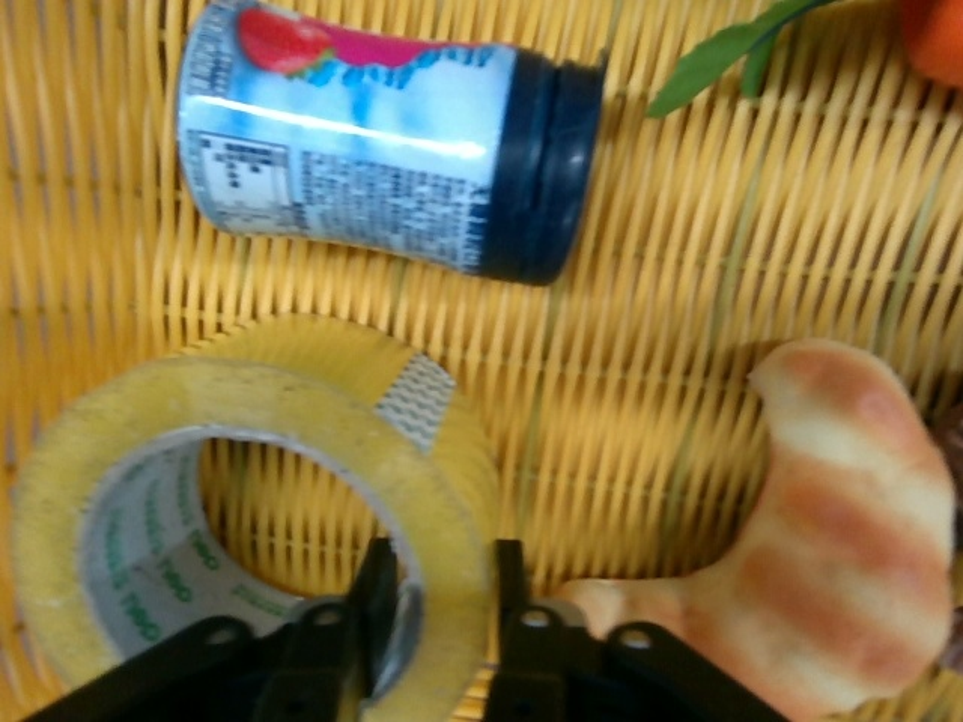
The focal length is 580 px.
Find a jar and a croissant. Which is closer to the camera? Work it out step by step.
Jar: at (376, 143), depth ≈ 10.9 cm
Croissant: at (843, 512), depth ≈ 14.2 cm
Comparison: 10.9 < 14.2
Closer: jar
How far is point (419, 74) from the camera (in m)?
0.109
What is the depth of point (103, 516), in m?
0.126
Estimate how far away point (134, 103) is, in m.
0.154
